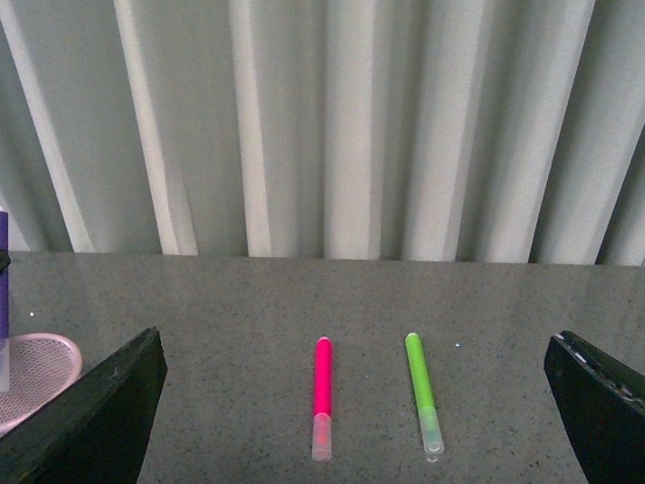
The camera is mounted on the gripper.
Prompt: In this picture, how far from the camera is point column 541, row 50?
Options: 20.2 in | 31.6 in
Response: 20.2 in

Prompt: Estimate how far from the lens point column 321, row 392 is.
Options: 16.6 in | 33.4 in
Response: 16.6 in

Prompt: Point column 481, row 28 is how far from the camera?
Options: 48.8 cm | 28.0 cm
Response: 48.8 cm

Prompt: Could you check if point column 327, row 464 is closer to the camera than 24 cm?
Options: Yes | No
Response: No

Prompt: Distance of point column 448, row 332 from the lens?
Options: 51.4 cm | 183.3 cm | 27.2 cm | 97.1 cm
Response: 51.4 cm

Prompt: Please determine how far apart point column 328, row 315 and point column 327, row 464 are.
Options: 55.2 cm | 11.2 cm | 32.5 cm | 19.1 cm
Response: 19.1 cm

